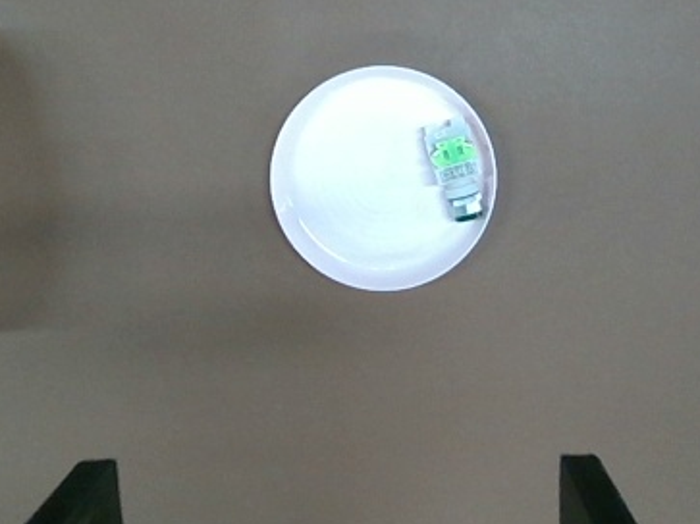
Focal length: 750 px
Give the depth of the pink plate near (357, 189) relative to the camera. Use cm. Digits only.
61.7
Give the depth of the spot at pixel (294, 316) relative to the camera. Use cm. Digits only.
64.8
Give the depth of the spot at pixel (257, 62) relative to the camera. Use cm. Digits only.
60.5
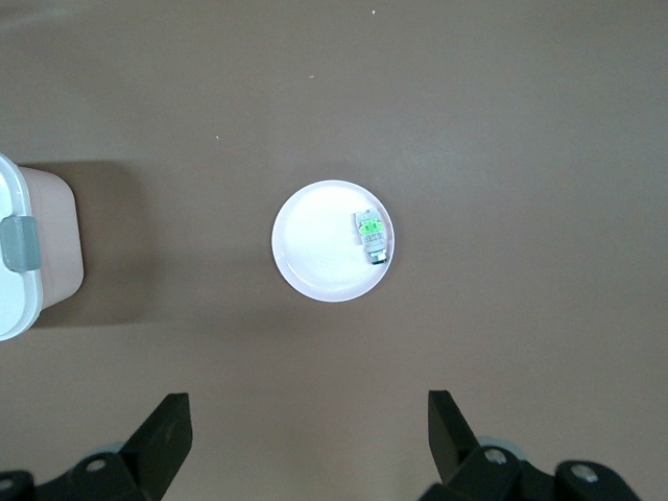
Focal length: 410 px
Give the depth of the white lidded box near (15, 302) relative to the camera. Use cm. Digits only.
48.0
Give the depth of the spot at pixel (224, 76) relative to the camera. Use cm. Digits only.
59.4
Give the depth of the spot at pixel (596, 365) relative to the camera. Use cm. Digits only.
64.6
